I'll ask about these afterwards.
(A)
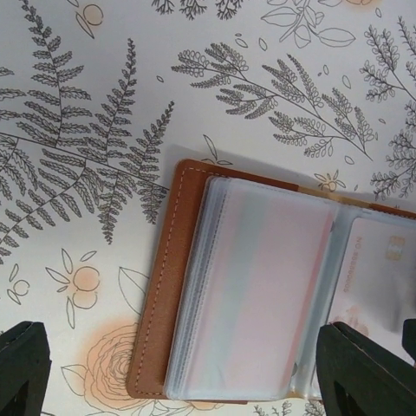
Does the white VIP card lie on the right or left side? right
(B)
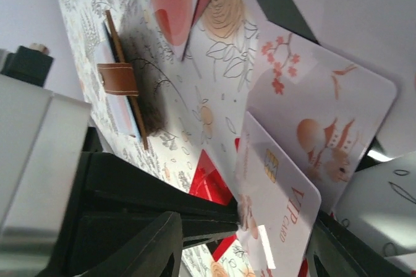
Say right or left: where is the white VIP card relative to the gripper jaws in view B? right
